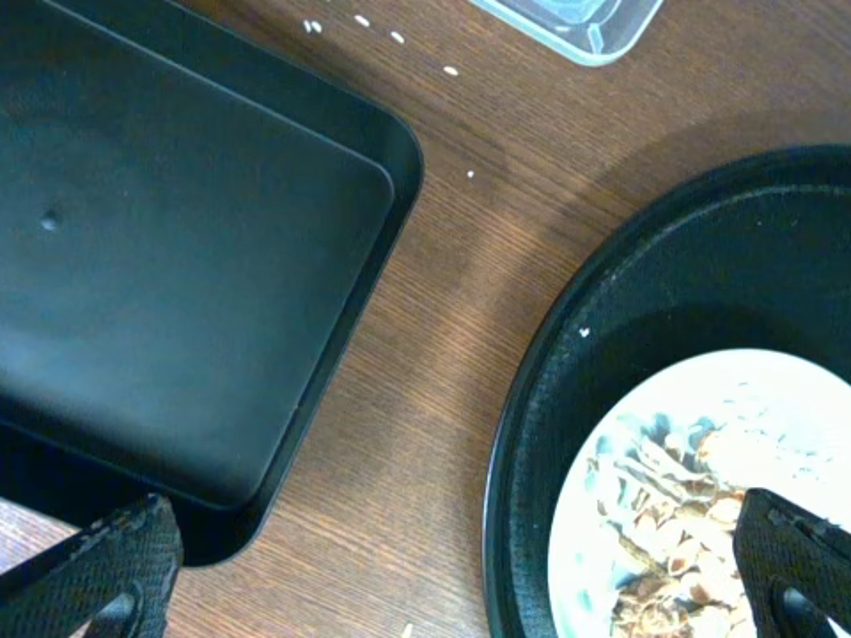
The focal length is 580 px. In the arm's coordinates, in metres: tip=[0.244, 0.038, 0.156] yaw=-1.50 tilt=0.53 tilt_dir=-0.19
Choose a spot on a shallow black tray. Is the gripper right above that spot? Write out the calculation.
Shallow black tray: pixel (837, 256)
Where the gripper would land: (405, 415)
Gap right in the picture ≈ 0.221 m
Gap up in the picture ≈ 0.079 m
Picture right, in the arm's axes = (cos(yaw), sin(yaw)) = (cos(-1.50), sin(-1.50)) = (0.071, -0.997)
Picture up, in the arm's axes = (-sin(yaw), cos(yaw)) = (0.997, 0.071)
Move = gap right × picture right + gap up × picture up = 0.221 × (0.071, -0.997) + 0.079 × (0.997, 0.071) = (0.094, -0.215) m
New position = tip + move = (0.244, 0.038) + (0.094, -0.215) = (0.338, -0.177) m
Length of the move = √(0.094² + (-0.215)²) = 0.235 m
Lined up (within 0.02 m)? 0.235 ≥ 0.02, so no
